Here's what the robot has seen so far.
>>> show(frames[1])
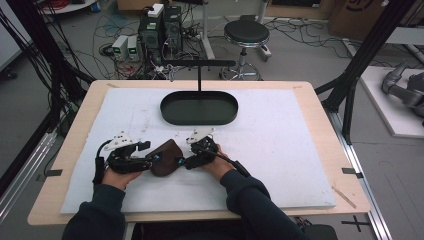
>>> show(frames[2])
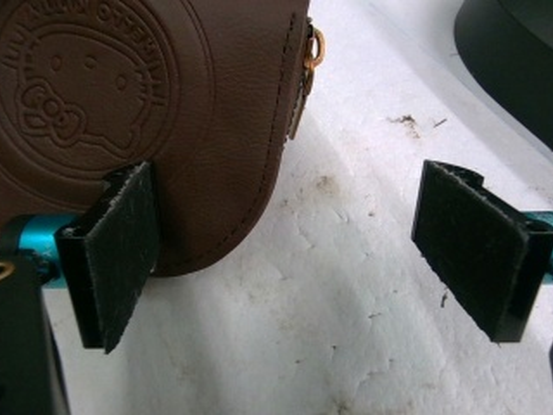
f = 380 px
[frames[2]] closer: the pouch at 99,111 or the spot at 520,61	The pouch at 99,111
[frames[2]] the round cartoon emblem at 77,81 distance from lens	8.9 cm
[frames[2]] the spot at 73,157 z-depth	9.4 cm
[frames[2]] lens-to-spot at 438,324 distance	11.3 cm
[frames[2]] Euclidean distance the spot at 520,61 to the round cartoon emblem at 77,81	16.4 cm
